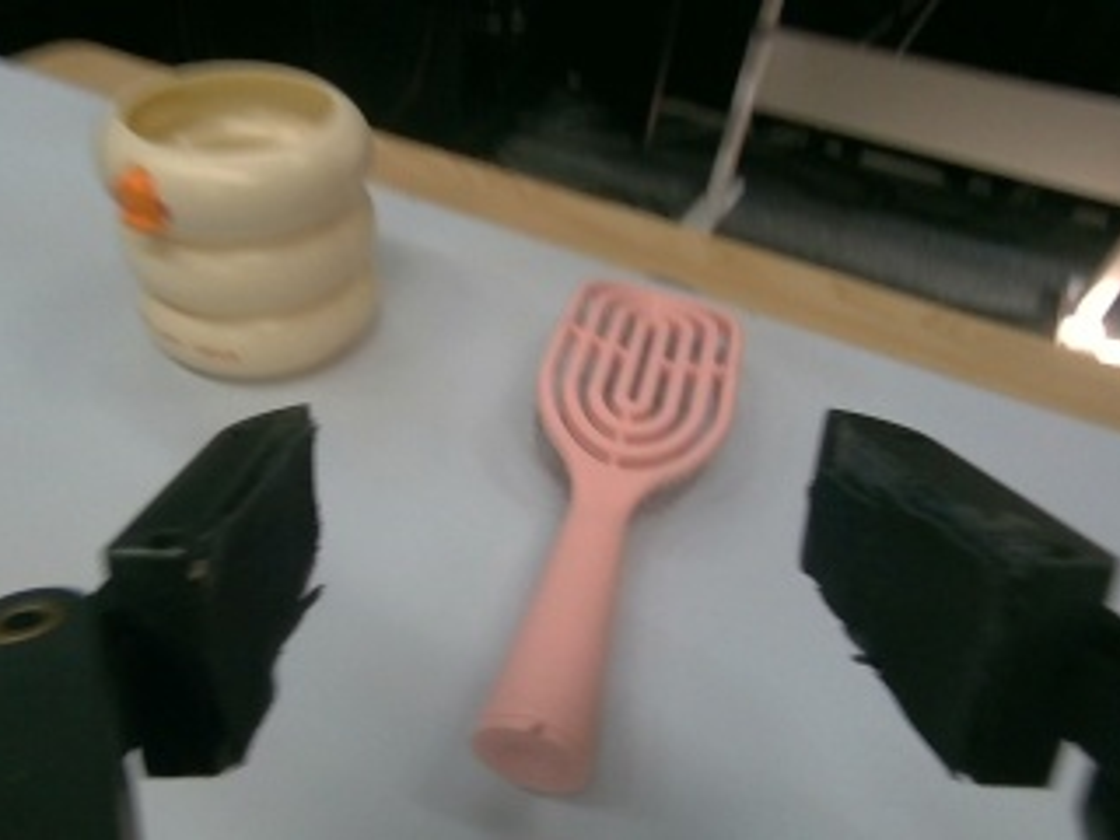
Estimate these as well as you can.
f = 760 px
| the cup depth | 26.6 cm |
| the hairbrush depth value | 25.5 cm |
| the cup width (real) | 9.3 cm |
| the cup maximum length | 13.0 cm |
